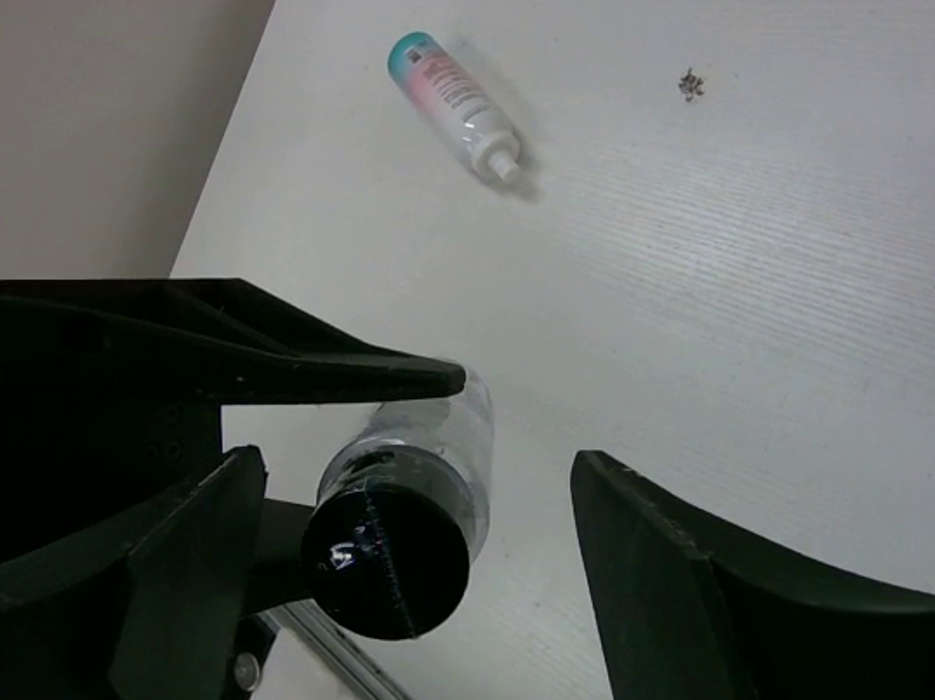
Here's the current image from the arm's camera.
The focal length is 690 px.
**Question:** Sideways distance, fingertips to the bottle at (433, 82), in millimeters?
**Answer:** Close to 11 millimeters right.

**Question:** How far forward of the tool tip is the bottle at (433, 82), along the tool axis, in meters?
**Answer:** About 0.40 meters along the axis.

